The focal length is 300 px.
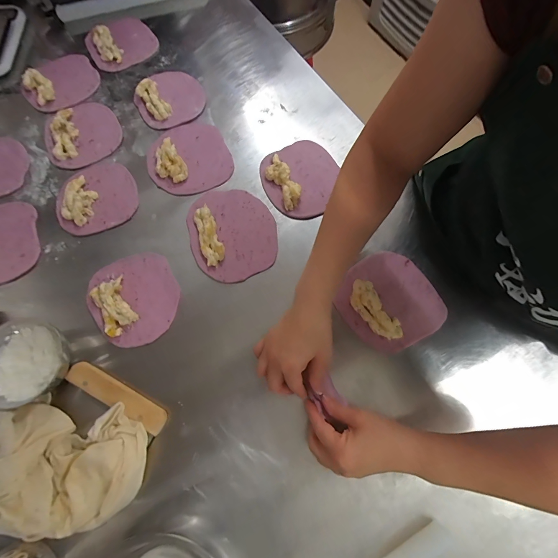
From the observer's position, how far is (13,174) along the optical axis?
51.3 cm

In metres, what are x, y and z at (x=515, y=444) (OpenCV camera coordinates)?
(0.218, 0.153, 0.273)

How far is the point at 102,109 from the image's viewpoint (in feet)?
1.830

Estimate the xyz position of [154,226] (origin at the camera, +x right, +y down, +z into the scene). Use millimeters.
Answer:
(-208, -87, 496)

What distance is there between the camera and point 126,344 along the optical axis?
1.391 ft

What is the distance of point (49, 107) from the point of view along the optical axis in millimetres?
552

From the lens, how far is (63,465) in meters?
0.355

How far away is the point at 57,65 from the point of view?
1.925 ft

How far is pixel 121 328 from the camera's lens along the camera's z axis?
43.0 cm

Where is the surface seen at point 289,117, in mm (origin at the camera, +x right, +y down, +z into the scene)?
(20, -309, 567)

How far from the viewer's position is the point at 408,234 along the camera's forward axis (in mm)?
478

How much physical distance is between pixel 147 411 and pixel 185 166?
0.385 m

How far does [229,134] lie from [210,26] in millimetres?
322

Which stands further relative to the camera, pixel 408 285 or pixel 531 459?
pixel 408 285

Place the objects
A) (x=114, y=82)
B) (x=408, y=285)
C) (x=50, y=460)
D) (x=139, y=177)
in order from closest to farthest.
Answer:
(x=50, y=460) → (x=408, y=285) → (x=139, y=177) → (x=114, y=82)

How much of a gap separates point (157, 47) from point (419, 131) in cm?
61.9

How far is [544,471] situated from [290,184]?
17.88 inches

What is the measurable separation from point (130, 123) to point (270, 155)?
27.2 cm

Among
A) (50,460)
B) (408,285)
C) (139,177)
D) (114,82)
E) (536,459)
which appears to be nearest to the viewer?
(536,459)

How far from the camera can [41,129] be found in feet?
1.781

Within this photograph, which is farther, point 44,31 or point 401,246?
point 44,31

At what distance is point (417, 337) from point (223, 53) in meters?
0.668
